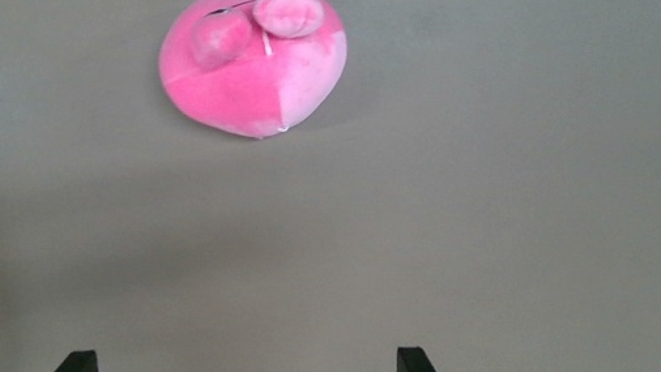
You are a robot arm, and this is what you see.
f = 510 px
From where this photo was taken, how far away is the toy @ (254, 54)? Answer in a sentence.
=> Along the camera's viewing axis, the toy @ (254, 54) is 16.9 inches out.
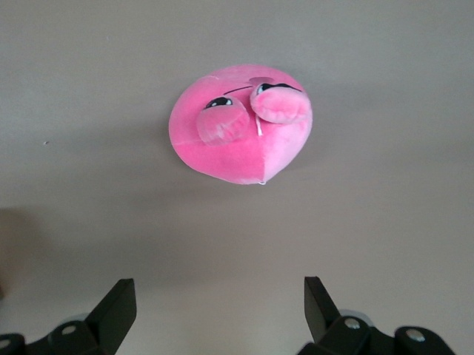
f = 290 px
From where this photo was taken, how far away is the toy @ (241, 122)? Answer in a sentence.
=> Along the camera's viewing axis, the toy @ (241, 122) is 10.2 inches out.
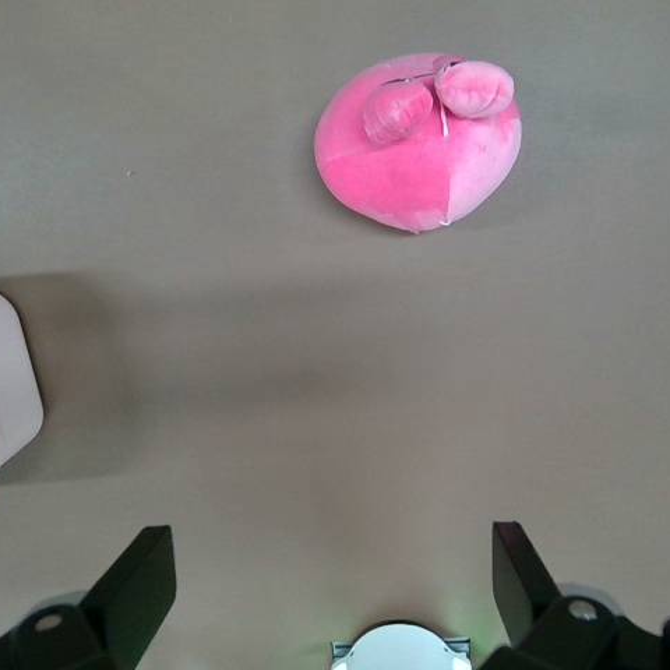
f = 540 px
From where this photo was taken, how far away is the toy @ (416, 143)? Answer in a sentence.
=> Along the camera's viewing axis, the toy @ (416, 143) is 16.5 inches out.
